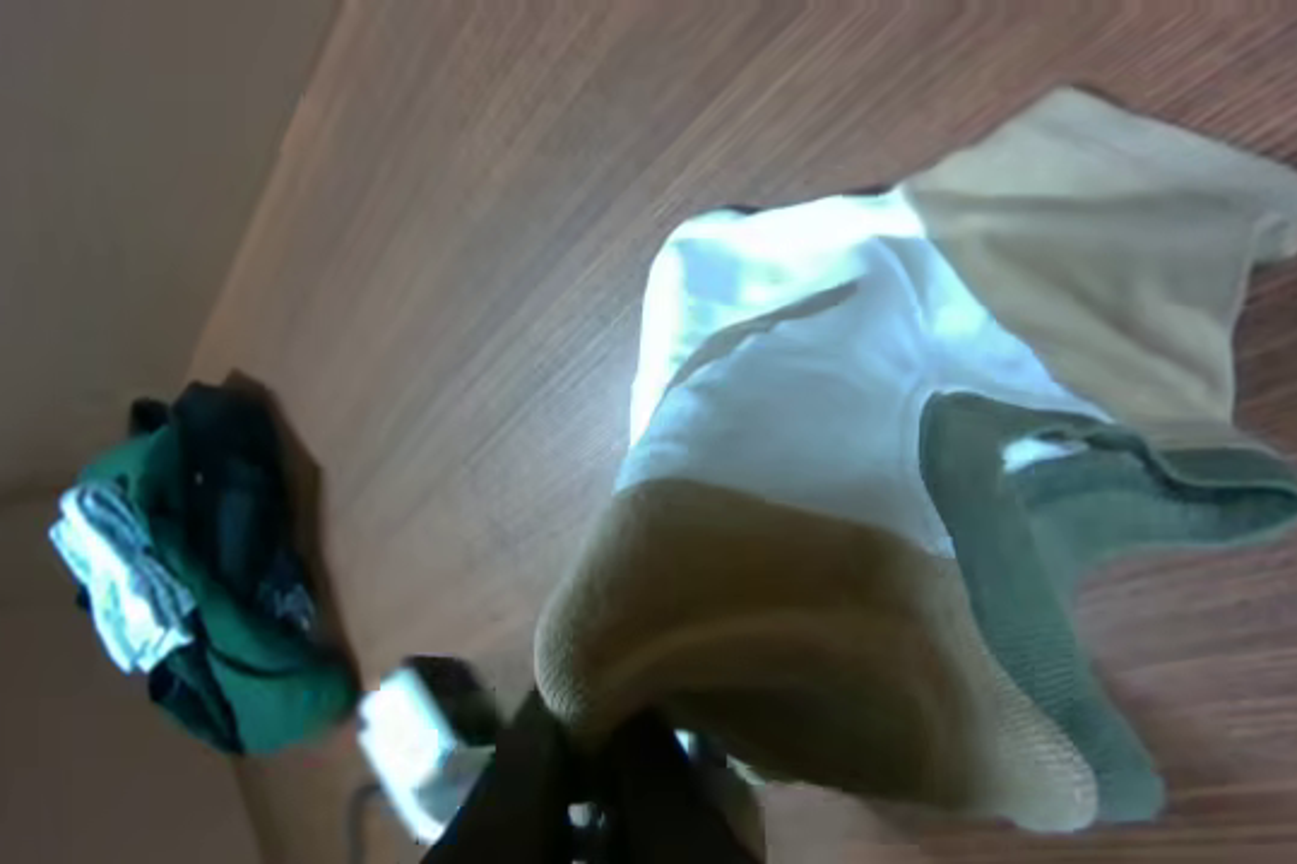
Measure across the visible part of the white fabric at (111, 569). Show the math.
Physical size ~ 14.0 cm
Edge pixels: (63, 497), (167, 651)
Size in the image = sqrt((167 - 63)**2 + (651 - 497)**2) = 186 px
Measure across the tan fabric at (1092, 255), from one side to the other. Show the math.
Physical size ~ 7.0 cm
Edge pixels: (1051, 370), (1142, 119)
Size in the image = sqrt((1142 - 1051)**2 + (370 - 119)**2) = 267 px
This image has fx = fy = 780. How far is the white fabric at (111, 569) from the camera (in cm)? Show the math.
Depth = focal length * physical size / size in the image = 780 * 14.0 / 186 = 58.7 cm
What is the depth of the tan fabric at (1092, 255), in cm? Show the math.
Depth = focal length * physical size / size in the image = 780 * 7.0 / 267 = 20.4 cm
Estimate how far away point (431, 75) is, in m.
0.42
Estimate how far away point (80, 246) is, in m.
0.55
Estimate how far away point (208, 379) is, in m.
0.73
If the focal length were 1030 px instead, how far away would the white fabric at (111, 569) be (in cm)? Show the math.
Depth = focal length * physical size / size in the image = 1030 * 14.0 / 186 = 77.5 cm
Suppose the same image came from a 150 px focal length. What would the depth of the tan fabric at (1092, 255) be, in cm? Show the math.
Depth = focal length * physical size / size in the image = 150 * 7.0 / 267 = 3.9 cm
